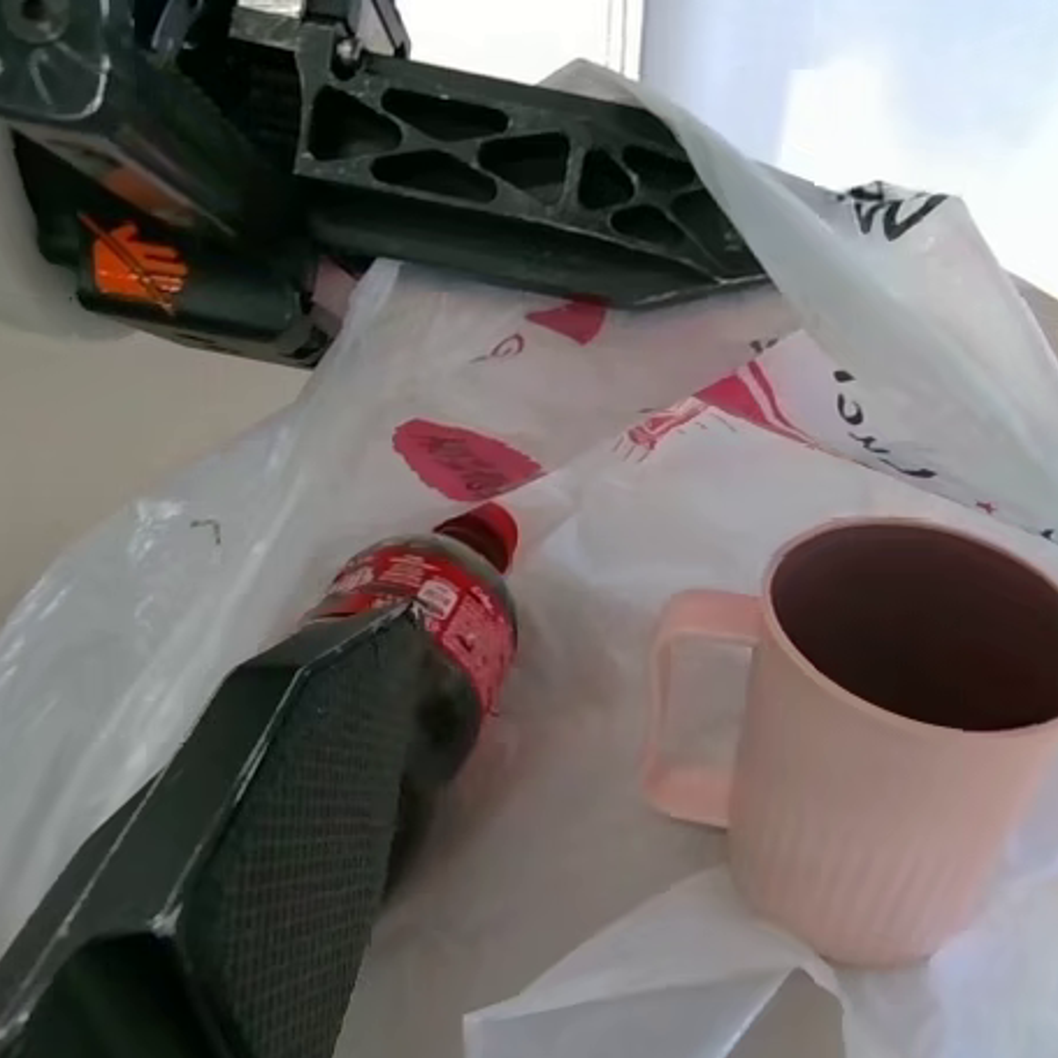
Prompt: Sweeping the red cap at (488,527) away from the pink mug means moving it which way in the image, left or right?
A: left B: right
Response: A

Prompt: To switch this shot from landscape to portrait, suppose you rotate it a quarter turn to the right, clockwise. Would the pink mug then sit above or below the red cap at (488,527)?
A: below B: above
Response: A

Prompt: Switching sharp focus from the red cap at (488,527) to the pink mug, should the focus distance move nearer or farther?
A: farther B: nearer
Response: B

